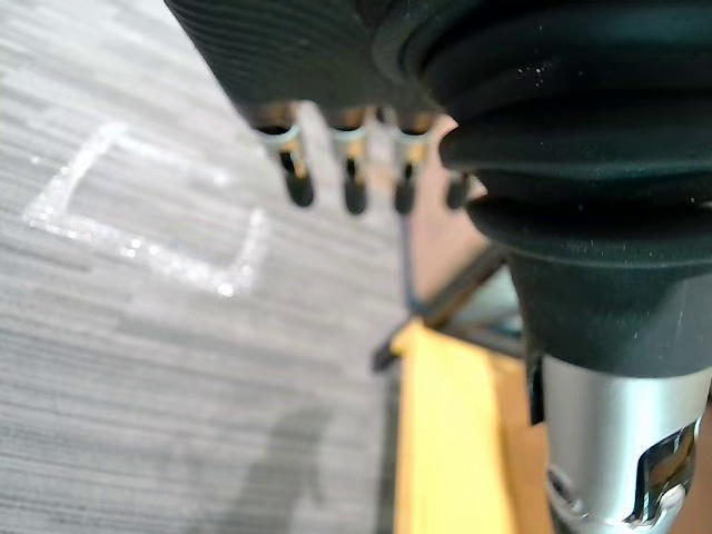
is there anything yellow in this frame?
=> Yes, there's a large yellow surface at the bottom, right of centre.
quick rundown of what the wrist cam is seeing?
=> Dark robot hardware fills the top and right, with a row of black-tipped fingers, a ribbed sleeve and a silver cylindrical part below it. Behind it is a blurry grey streaked floor with a shiny whitish outline on the left, and a yellow surface at the bottom.
Judging by depth only, is the glittery taped square @ column 144, row 224 nearer to the viewer than pixel column 436, row 501? True or false?
=> false
please estimate depth for pixel column 218, row 237
(Unit: cm) Digits only.
=> 75
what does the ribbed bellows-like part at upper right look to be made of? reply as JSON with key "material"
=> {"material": "black rubber or soft plastic"}
Check which of pixel column 230, row 269 and pixel column 215, row 403 is farther from the camera.
=> pixel column 230, row 269
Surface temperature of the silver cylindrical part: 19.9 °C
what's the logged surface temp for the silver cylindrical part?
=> 19.9 °C
